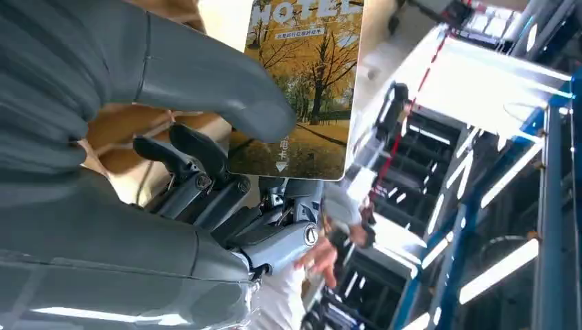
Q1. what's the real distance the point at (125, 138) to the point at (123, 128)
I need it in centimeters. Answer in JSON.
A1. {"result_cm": 2.1}

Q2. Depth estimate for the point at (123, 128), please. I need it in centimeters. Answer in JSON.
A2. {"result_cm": 34.2}

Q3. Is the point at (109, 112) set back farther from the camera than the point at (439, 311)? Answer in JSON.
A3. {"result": false}

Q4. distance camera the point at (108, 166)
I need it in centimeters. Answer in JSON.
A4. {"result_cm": 32.6}

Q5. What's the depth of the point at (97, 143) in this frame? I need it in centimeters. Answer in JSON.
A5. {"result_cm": 31.7}

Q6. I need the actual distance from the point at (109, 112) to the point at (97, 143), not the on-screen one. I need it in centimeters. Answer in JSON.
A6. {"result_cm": 6.4}

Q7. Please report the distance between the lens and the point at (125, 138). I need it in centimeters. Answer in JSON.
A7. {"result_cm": 32.9}

